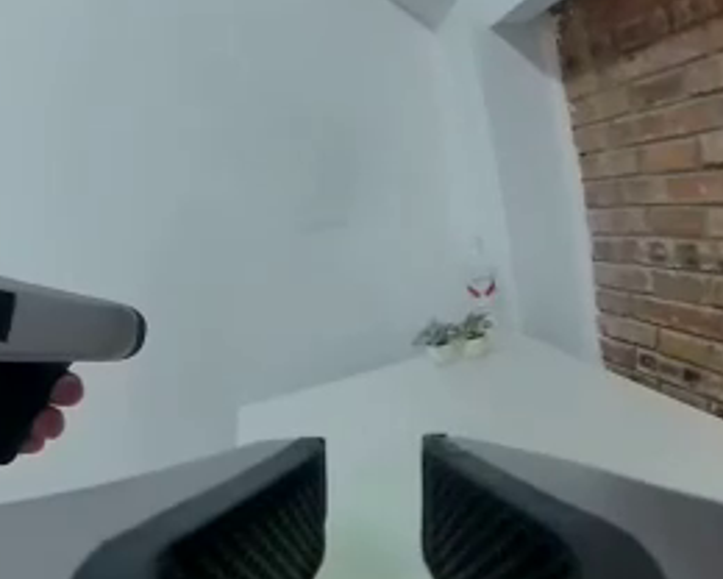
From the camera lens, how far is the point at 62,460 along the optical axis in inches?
32.75

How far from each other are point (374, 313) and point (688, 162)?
68.3 centimetres

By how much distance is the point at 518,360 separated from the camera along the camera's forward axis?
30.60 inches

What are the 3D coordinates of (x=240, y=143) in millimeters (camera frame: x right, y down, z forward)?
(-257, -305, 834)

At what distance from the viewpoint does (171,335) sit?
33.53 inches

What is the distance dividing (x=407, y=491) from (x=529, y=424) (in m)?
0.204

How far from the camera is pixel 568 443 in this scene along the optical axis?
1.679 feet

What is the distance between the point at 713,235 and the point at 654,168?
0.538 ft

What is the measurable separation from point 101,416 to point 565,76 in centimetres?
126.8

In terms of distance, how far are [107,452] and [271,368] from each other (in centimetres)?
42.8

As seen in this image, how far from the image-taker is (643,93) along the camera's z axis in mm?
630

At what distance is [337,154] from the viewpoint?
884 mm

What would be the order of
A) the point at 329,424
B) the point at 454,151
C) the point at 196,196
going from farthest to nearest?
the point at 454,151 → the point at 196,196 → the point at 329,424

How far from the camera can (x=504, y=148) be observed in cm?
82.5

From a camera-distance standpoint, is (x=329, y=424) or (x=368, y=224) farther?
(x=368, y=224)

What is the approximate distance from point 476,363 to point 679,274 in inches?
16.42

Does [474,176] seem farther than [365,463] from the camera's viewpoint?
Yes

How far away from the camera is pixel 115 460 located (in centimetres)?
85.9

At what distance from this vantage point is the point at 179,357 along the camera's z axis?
0.862 metres

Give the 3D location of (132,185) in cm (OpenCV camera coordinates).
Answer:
(-47.7, -20.8, 79.2)

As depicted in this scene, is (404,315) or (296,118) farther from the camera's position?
(404,315)

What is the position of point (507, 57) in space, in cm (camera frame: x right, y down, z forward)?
(31.8, -49.5, 79.6)

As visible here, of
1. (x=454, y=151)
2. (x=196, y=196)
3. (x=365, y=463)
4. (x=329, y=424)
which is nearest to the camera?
(x=365, y=463)
